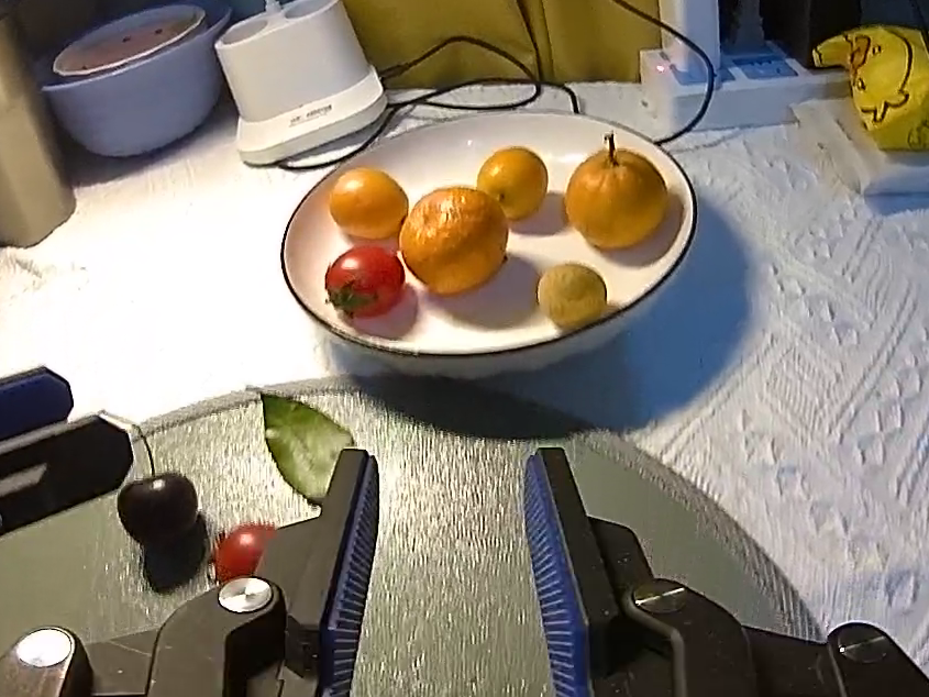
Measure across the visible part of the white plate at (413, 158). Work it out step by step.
True span ≈ 17.3 cm
Edges: (285, 277), (695, 210)
Span in pixels = √((695 − 285)² + (277 − 210)²) = 415 px
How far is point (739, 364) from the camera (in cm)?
23.3
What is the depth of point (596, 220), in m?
0.27
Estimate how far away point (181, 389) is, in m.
0.27
